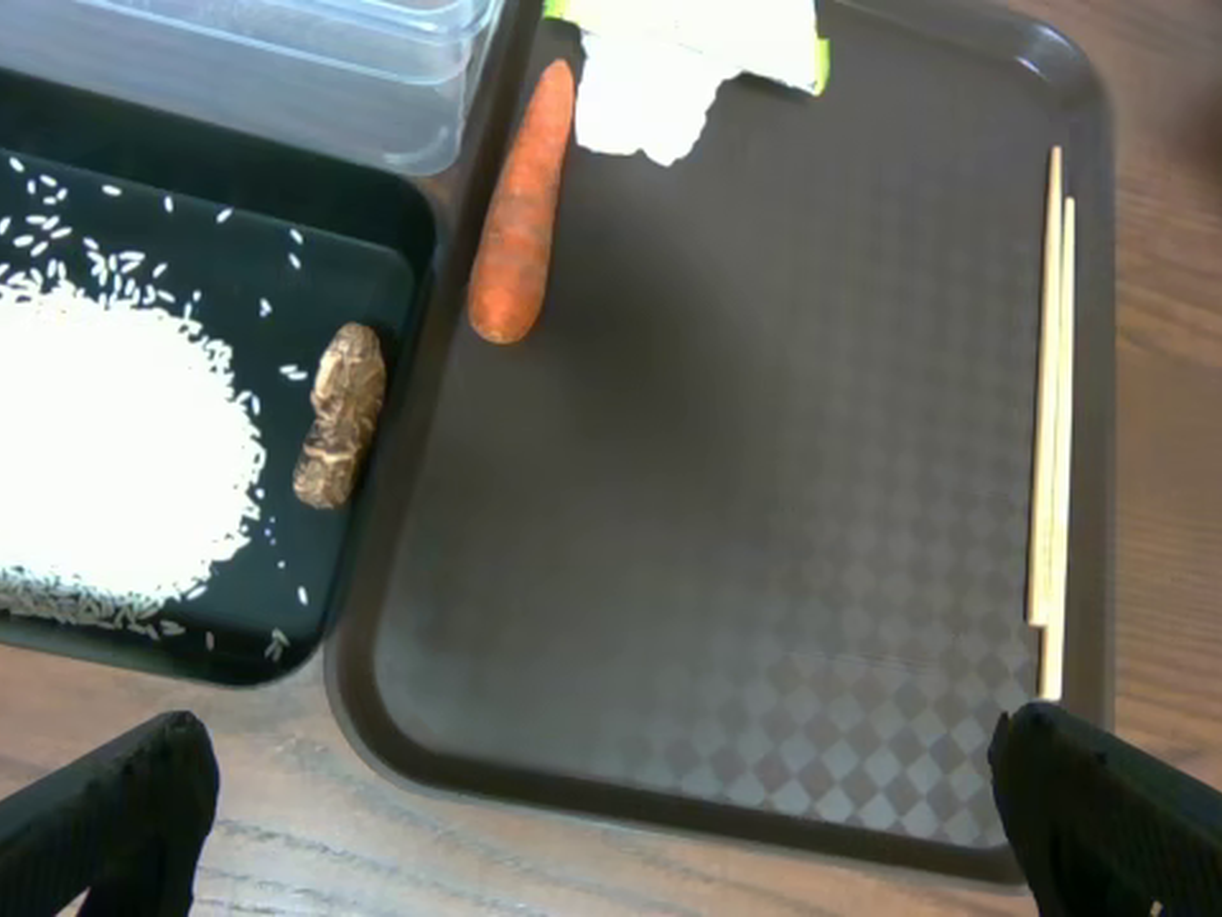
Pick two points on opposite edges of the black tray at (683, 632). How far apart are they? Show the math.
Real size ≈ 29.6 cm
Opposite edges: (450, 354), (1110, 464)
Size in the image = √((1110 − 450)² + (464 − 354)²) = 669 px
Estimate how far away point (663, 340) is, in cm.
34.7
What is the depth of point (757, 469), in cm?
33.9
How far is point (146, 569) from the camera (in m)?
0.29
